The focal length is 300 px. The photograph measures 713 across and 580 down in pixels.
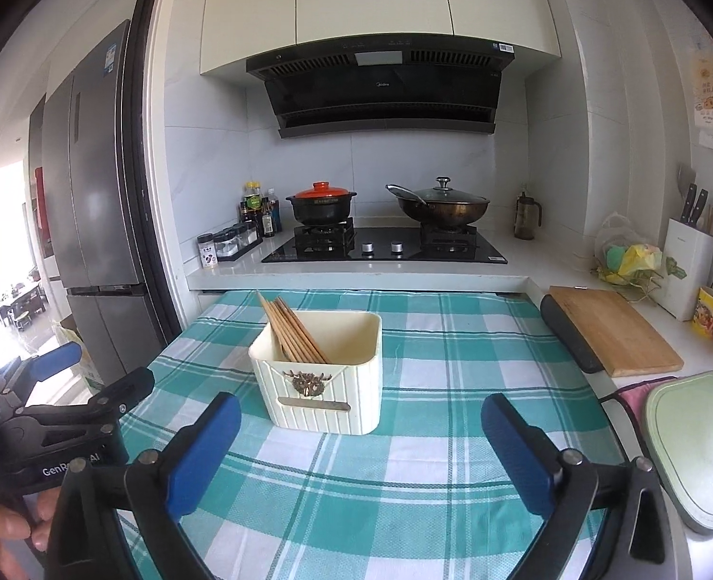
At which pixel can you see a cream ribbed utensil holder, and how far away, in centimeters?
(320, 378), 31.9 centimeters

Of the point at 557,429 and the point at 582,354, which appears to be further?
the point at 582,354

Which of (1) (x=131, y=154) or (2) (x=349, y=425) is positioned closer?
(2) (x=349, y=425)

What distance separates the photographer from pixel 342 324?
430 millimetres

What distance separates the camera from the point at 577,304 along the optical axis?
0.484 meters

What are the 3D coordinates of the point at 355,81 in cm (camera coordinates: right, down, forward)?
(-0.6, -76.4, 87.9)

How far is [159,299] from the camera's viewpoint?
0.806m

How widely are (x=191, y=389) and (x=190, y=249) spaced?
1.890 ft

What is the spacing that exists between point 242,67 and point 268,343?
1021mm

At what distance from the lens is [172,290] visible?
2.599ft

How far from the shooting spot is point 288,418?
36.2cm

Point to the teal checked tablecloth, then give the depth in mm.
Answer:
(413,479), 290 mm

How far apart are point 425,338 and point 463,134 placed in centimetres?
94.7

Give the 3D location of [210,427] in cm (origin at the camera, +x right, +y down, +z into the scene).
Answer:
(-5.3, 4.8, 8.7)

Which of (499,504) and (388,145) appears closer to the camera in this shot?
(499,504)

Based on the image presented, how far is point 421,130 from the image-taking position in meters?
1.077

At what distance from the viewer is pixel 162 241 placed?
0.730 metres

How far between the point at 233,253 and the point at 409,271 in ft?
1.985

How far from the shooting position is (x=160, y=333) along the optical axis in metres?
0.880

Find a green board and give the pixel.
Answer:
(696, 445)

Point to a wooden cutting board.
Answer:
(614, 333)
